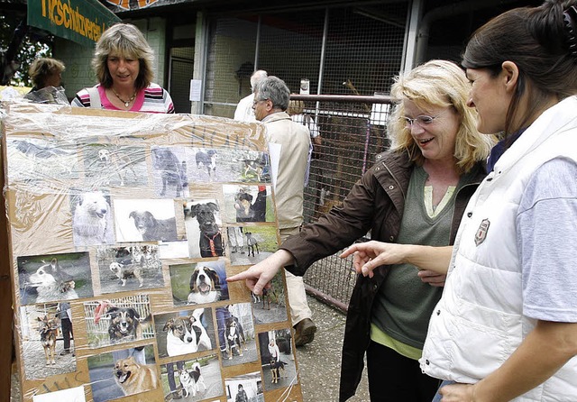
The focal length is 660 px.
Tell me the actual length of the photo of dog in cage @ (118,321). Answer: Estimated 14 centimeters.
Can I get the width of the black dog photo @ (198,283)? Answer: It's about 13 centimeters across.
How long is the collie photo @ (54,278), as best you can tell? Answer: close to 15 centimeters
